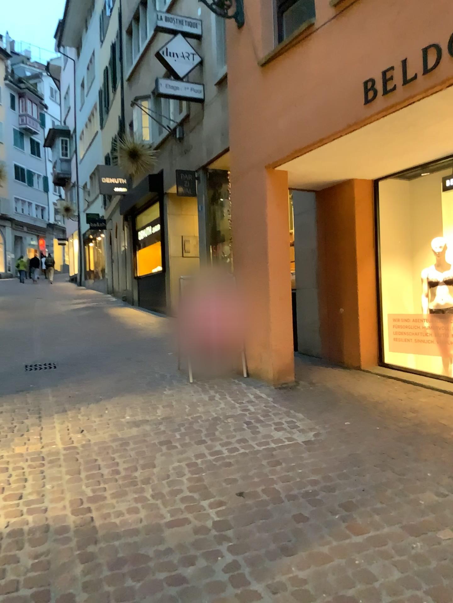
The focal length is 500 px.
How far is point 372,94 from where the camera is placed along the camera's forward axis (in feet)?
12.1

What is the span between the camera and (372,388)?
4676mm

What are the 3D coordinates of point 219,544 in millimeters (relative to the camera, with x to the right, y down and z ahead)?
(-27, 1122, 2252)

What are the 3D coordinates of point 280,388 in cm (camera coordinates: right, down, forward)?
(54, 91, 486)

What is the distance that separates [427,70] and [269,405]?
9.20ft

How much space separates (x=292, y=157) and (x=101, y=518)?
3.45 metres

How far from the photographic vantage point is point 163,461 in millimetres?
3158

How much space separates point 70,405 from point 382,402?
269 cm

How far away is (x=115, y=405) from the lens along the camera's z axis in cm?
439

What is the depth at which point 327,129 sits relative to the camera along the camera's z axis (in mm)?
4207

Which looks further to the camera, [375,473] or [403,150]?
[403,150]

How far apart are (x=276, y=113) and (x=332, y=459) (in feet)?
10.8

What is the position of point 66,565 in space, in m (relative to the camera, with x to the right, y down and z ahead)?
(-0.67, 1.14, 2.12)

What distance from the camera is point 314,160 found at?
4.68 m

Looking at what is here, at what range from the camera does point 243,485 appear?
2820mm

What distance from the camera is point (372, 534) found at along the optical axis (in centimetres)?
232

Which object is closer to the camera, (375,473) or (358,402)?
(375,473)

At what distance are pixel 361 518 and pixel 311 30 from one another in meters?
3.86

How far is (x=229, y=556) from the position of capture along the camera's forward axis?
2.16 m

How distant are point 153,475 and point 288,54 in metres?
3.91
